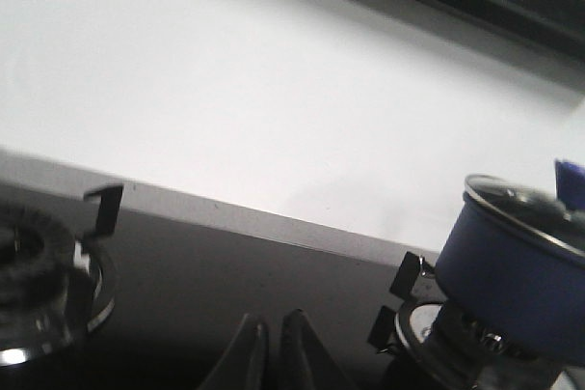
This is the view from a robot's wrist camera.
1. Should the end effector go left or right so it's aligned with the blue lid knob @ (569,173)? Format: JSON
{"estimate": "right"}
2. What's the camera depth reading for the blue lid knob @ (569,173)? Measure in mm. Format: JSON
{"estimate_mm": 375}
